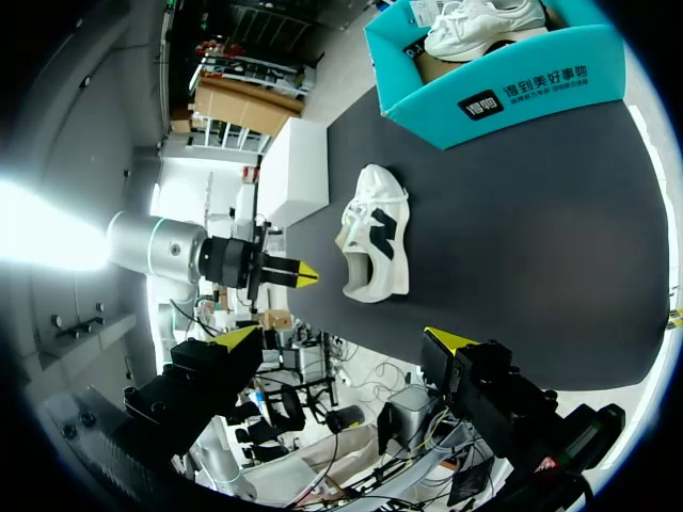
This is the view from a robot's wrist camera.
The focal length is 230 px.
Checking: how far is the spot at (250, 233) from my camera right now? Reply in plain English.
From the look of it, the spot at (250, 233) is 179 cm from the camera.
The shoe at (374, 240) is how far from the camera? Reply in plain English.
From the viewpoint of this photo, the shoe at (374, 240) is 41 cm away.
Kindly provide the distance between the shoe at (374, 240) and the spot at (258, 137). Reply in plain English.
Measured in 3D, the distance from the shoe at (374, 240) to the spot at (258, 137) is 547 cm.
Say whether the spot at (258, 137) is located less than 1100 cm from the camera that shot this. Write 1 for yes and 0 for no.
1
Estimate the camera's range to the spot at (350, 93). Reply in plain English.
Looking through the camera, the spot at (350, 93) is about 191 cm away.
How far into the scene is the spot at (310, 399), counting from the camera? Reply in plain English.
The spot at (310, 399) has a depth from the camera of 215 cm.
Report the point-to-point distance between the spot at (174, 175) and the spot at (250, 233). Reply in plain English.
The straight-line distance between the spot at (174, 175) and the spot at (250, 233) is 373 cm.
